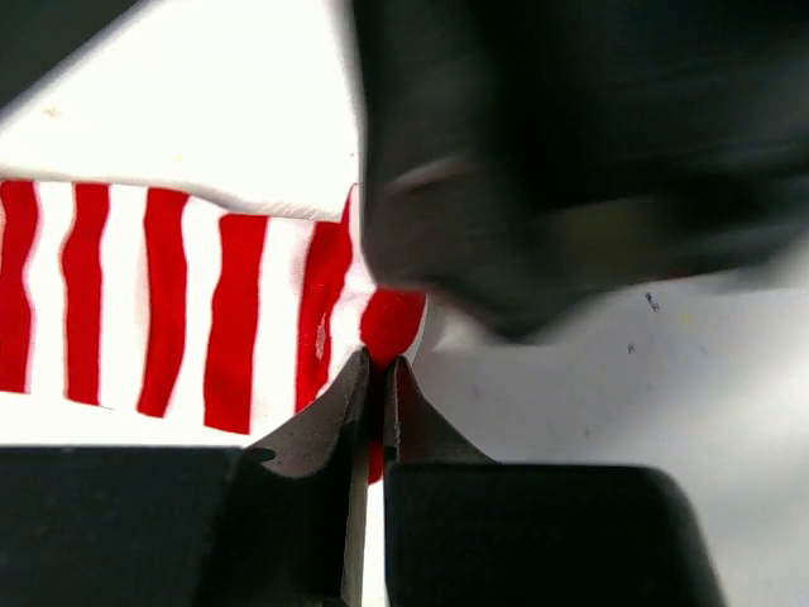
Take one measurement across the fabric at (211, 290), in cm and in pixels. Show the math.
True size: about 7.7 cm
Endpoints: (209, 427), (213, 205)
Size in the image = sqrt((213 - 209)^2 + (427 - 205)^2) = 222 px
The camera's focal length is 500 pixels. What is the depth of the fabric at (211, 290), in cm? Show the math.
Distance from the camera = focal length * true size / size in the image = 500 * 7.7 / 222 = 17.3 cm
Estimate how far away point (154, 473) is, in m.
0.03
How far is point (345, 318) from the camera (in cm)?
15.5
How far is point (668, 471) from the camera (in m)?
0.16
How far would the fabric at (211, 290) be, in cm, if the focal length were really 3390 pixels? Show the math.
Distance from the camera = focal length * true size / size in the image = 3390 * 7.7 / 222 = 117.6 cm
